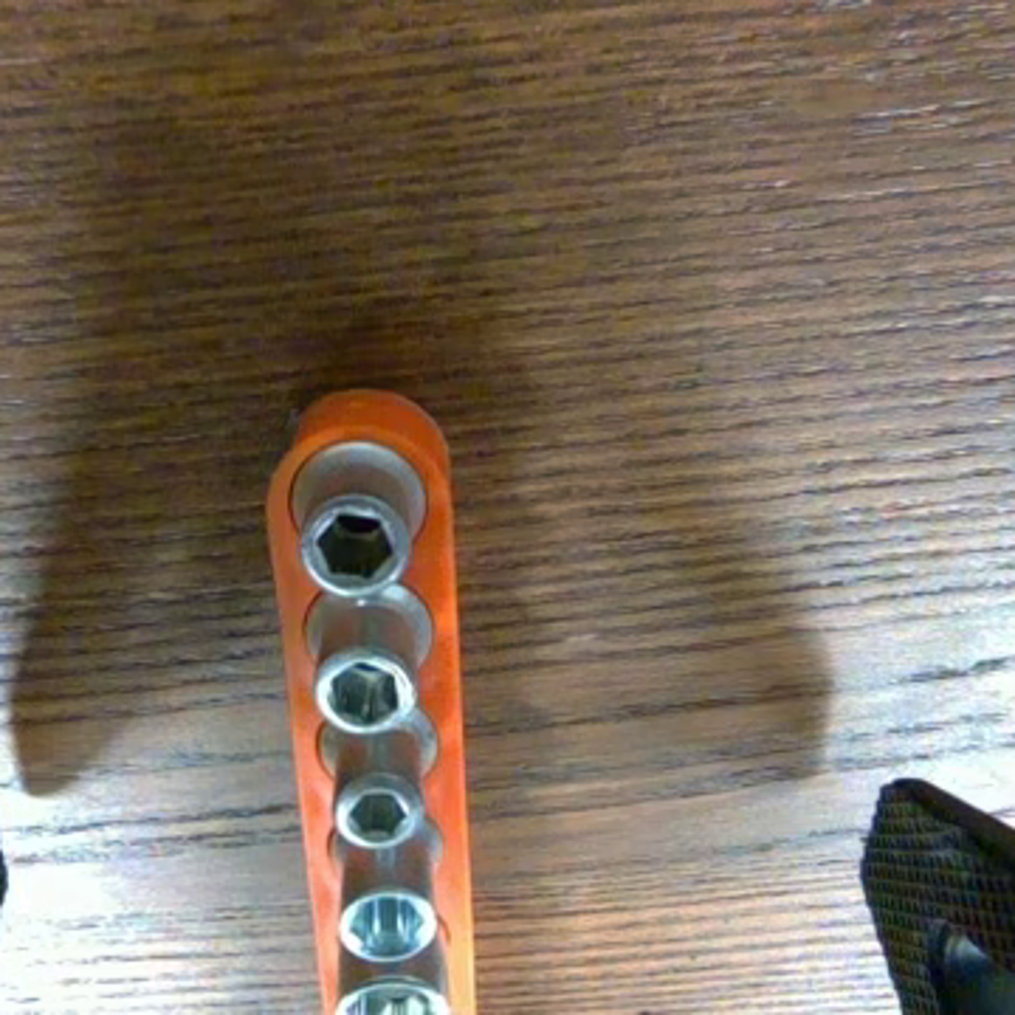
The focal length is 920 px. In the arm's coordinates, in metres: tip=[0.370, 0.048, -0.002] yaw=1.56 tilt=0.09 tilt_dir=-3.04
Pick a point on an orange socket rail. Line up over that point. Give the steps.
Orange socket rail: pixel (370, 418)
Where the gripper would land: (430, 833)
Offset right in the picture ~ -0.005 m
Offset up in the picture ~ 0.044 m
Picture right, in the arm's axes = (cos(yaw), sin(yaw)) = (cos(1.56), sin(1.56)) = (0.011, 1.000)
Picture up, in the arm's axes = (-sin(yaw), cos(yaw)) = (-1.000, 0.011)
Move = offset right * picture right + offset up * picture up = -0.005 * (0.011, 1.000) + 0.044 * (-1.000, 0.011) = (-0.044, -0.005) m
Goal = tip + move = (0.370, 0.048) + (-0.044, -0.005) = (0.326, 0.043) m
Length of the move = sqrt((-0.044)**2 + (-0.005)**2) = 0.044 m
Already lined up (within 0.02 m)? 0.044 >= 0.02, so no
